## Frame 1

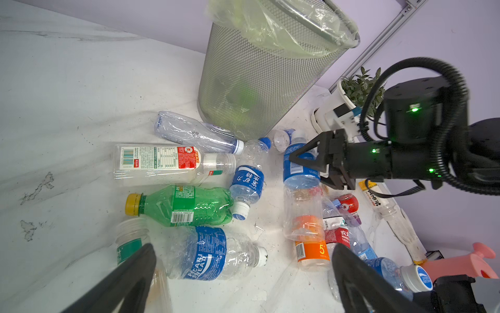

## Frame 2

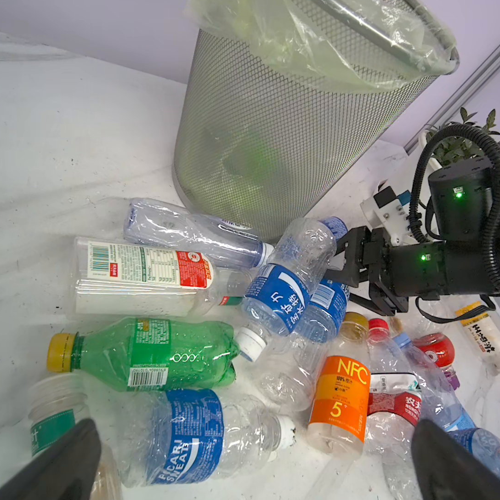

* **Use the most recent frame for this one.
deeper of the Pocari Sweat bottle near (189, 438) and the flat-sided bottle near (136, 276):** The flat-sided bottle
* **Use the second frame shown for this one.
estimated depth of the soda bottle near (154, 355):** 26.4 centimeters
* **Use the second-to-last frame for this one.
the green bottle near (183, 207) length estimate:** 16.0 centimeters
